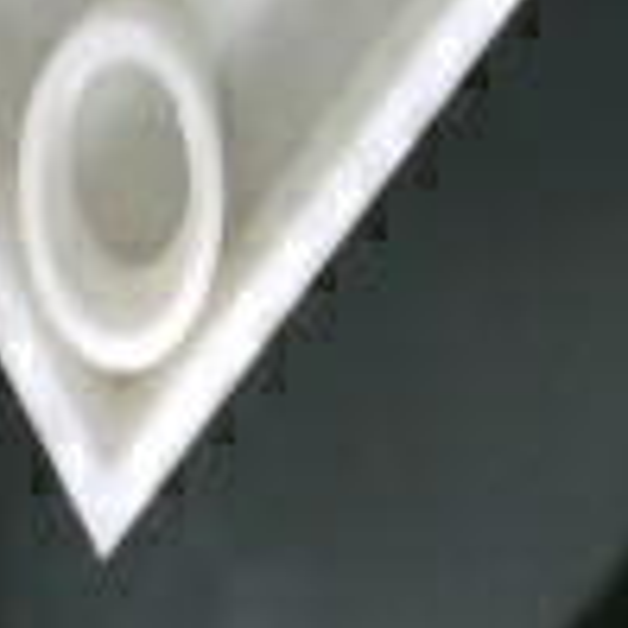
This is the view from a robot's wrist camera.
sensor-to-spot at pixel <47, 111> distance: 0.15 meters
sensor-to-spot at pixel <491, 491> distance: 0.20 meters
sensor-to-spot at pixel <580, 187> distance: 0.19 meters
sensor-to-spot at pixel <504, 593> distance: 0.21 meters
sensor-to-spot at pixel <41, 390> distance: 0.16 meters
